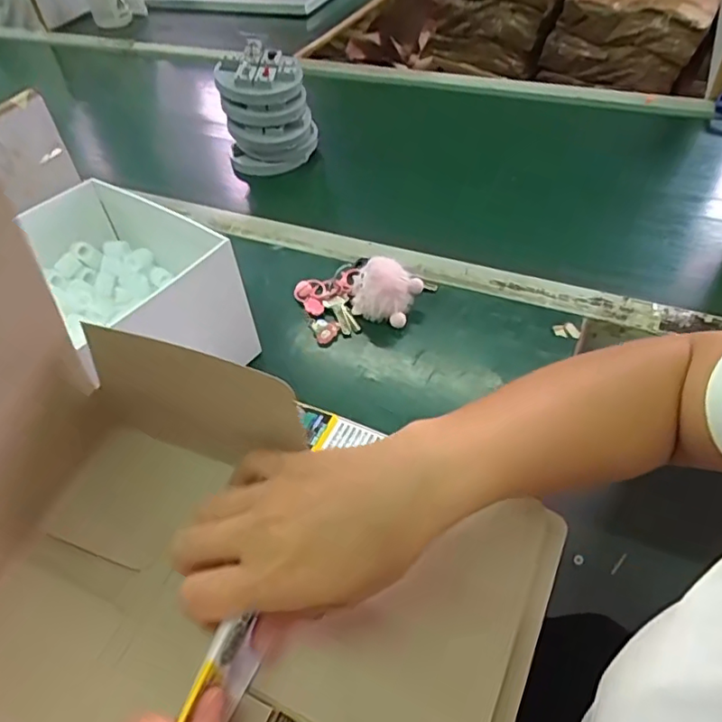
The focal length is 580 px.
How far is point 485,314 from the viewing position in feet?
1.710

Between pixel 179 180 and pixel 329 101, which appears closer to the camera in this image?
pixel 329 101

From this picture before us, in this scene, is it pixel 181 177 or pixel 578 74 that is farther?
pixel 578 74

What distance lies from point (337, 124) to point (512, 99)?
363 millimetres

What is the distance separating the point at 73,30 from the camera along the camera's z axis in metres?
1.190

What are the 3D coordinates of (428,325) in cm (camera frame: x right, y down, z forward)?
(6.0, -3.2, 51.4)

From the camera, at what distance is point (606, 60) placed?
6.574 feet

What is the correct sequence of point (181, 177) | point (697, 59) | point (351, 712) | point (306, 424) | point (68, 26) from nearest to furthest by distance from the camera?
point (351, 712) < point (306, 424) < point (68, 26) < point (181, 177) < point (697, 59)

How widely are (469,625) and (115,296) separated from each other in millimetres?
402

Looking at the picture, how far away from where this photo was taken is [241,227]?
2.099 ft

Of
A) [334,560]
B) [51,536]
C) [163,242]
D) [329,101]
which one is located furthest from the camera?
[329,101]

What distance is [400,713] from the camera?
0.948 ft

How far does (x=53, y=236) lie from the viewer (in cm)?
52.0

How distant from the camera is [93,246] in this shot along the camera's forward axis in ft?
1.724

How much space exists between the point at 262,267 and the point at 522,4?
1.994 metres

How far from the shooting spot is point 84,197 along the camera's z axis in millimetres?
510

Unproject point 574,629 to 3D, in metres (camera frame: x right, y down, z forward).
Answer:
(0.184, 0.231, 0.497)

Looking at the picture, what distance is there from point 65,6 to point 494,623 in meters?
1.371

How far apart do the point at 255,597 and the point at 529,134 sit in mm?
806

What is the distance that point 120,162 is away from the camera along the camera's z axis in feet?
4.718

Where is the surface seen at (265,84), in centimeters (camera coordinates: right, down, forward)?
(-11.1, -32.4, 67.6)

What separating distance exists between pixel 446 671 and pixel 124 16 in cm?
136.2

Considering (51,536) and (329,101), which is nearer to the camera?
(51,536)
